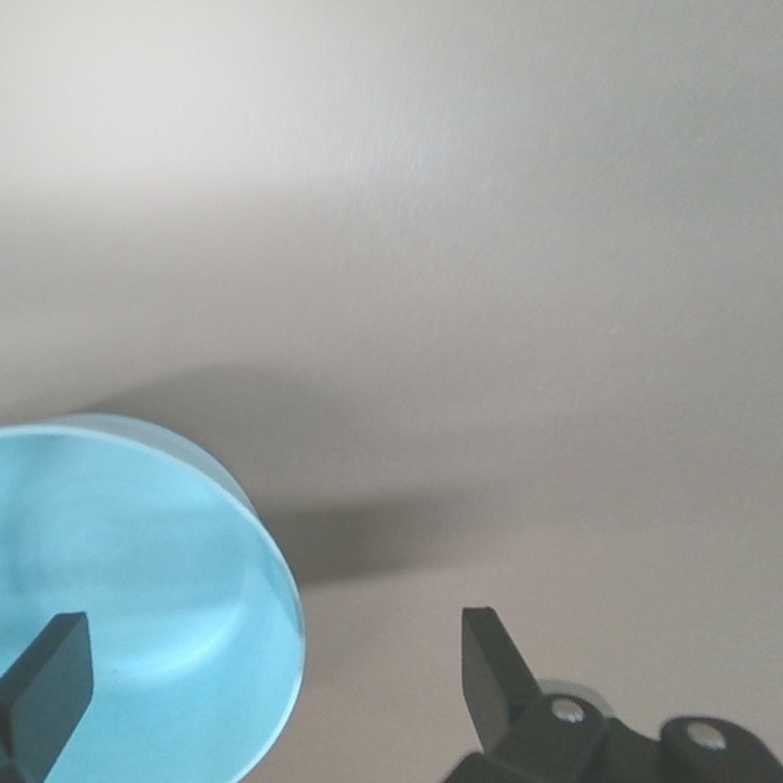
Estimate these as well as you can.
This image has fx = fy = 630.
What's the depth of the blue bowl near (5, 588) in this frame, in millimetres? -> Roughly 197 millimetres.
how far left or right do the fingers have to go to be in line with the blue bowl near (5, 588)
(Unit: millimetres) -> Left: 88 millimetres.
